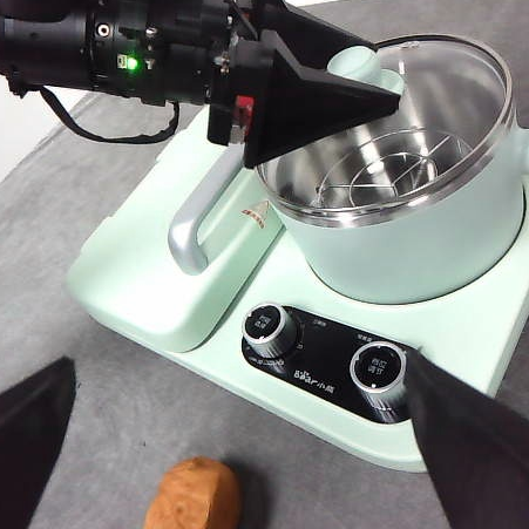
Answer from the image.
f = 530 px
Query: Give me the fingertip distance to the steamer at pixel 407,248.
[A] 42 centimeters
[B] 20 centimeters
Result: [B] 20 centimeters
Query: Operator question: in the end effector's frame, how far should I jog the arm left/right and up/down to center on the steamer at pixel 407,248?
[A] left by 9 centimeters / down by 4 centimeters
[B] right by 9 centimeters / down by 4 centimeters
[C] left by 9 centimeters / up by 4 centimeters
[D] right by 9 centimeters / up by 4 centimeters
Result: [B] right by 9 centimeters / down by 4 centimeters
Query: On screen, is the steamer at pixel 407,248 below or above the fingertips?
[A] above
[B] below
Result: [A] above
